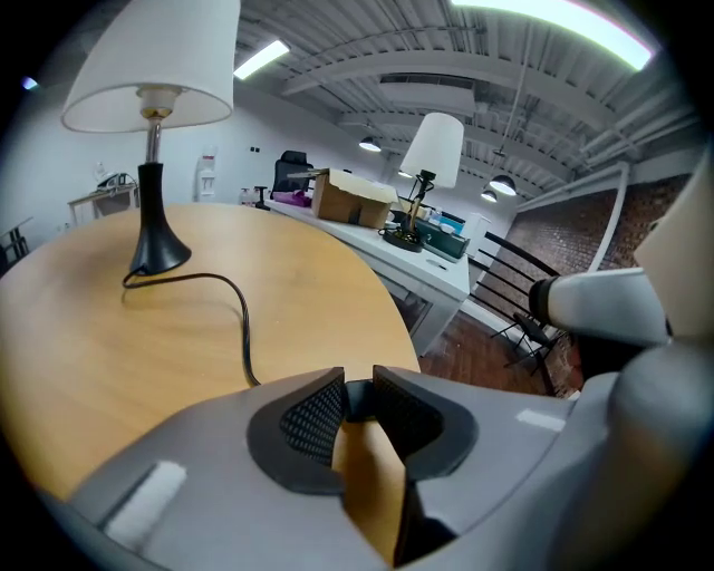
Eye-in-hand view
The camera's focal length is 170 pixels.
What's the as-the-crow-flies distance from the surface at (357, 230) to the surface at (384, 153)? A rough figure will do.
About 280 inches
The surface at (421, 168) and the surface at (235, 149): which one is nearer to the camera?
The surface at (421, 168)
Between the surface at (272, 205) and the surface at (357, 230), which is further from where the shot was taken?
The surface at (272, 205)
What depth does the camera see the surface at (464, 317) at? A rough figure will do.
About 71 inches
